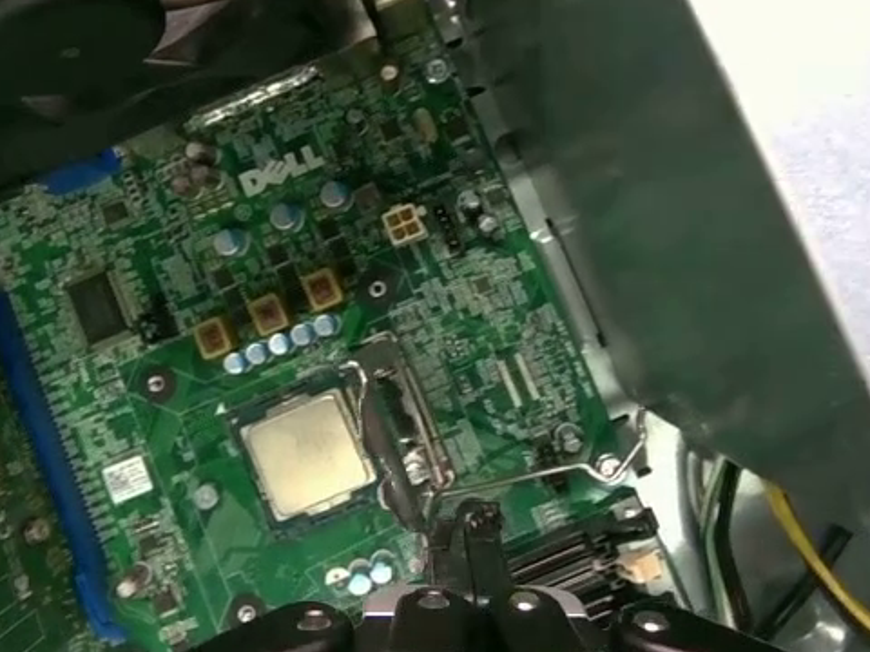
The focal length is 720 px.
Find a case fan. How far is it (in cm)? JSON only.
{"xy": [42, 22], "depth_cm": 11.9}
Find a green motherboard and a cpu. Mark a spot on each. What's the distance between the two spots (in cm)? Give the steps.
Green motherboard: pixel (439, 296), depth ≈ 22.2 cm
Cpu: pixel (309, 459), depth ≈ 21.3 cm
Difference in the image plane ≈ 6.2 cm
Depth difference = 22.2 - 21.3 = 0.9 cm
Total distance = sqrt(difference in the image plane^2 + depth difference^2) = sqrt(6.2^2 + 0.9^2) = 6.3 cm
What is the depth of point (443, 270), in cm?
22.3
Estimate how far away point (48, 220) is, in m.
0.228
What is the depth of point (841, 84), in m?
0.080
